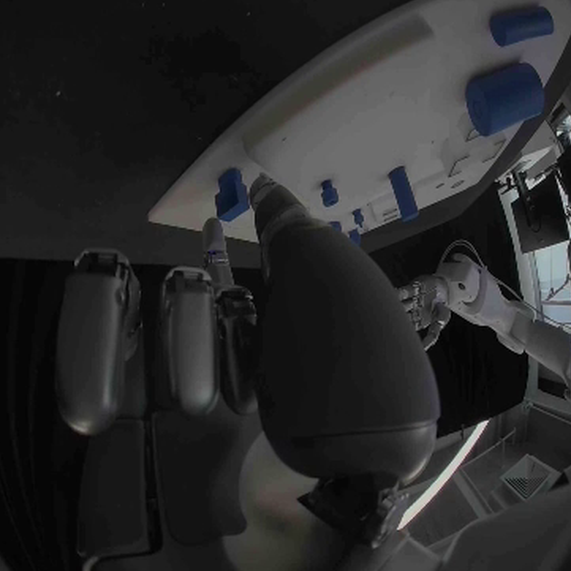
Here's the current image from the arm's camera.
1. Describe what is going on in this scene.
A dark robot hand is reaching towards a small piece near the corner of a pale board, with several other blue pieces spread across it. Another robot hand and arm can be seen on the right. The room behind is dim, with a bright strip of light near the bottom.
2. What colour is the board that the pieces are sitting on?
The board is white or light grey.
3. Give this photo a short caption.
Robot hand reaching for a blue piece
4. hey which is further back, point (239, 152) or point (160, 127)
point (239, 152)
5. what is distance between point (250, 102) and the peg at (228, 192)
Give it in centimeters.
5
6. Given the peg at (228, 192) and point (431, 192), return the one farther from the camera.
point (431, 192)
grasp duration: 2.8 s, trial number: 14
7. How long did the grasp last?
The grasp lasted 2.8 s.
8. Using depth, how far is point (239, 152) from point (135, 252)? Give it in centimeters.
19
